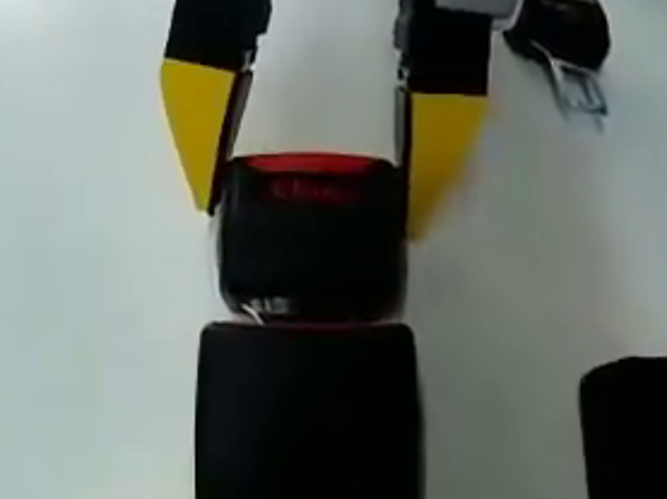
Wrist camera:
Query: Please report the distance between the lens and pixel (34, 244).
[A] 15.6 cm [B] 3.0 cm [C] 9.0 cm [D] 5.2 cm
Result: A
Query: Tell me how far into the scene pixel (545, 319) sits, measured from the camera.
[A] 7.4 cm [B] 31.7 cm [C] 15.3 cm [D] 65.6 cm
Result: C
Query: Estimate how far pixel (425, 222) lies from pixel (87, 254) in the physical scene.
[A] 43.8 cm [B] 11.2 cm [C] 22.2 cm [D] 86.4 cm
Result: B
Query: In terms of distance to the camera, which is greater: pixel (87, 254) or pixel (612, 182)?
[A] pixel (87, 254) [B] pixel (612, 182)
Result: B
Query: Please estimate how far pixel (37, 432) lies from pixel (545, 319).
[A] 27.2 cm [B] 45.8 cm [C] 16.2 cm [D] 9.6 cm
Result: C
